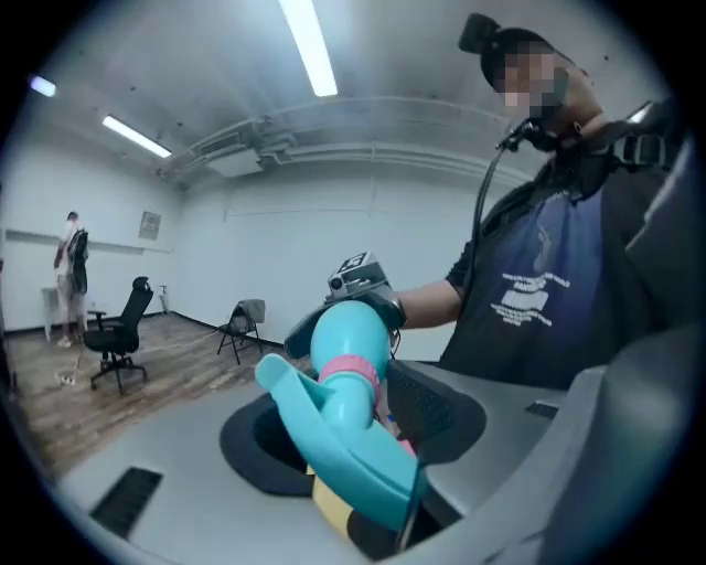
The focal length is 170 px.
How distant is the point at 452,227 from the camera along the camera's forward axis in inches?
91.48

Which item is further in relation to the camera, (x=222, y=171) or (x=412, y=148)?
(x=222, y=171)

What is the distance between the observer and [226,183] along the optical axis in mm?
2822

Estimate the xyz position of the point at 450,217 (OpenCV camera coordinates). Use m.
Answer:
(1.533, -0.971, 2.323)

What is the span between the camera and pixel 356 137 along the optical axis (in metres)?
2.19

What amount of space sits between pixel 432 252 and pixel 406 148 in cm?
151.3

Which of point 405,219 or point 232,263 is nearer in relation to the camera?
point 405,219

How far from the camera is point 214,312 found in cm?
284.6

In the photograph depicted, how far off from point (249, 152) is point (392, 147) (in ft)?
7.09

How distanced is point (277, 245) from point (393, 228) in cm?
192.0

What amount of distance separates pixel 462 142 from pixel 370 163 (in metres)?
1.63

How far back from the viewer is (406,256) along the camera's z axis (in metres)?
2.42

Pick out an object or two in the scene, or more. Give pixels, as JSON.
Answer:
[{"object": "pink collar", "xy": [353, 366]}]

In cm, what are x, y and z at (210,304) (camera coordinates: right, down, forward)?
(-299.6, 51.5, 285.8)

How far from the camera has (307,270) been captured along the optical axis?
8.552ft

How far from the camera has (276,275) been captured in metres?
2.67

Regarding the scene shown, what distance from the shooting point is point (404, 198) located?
241.2 cm
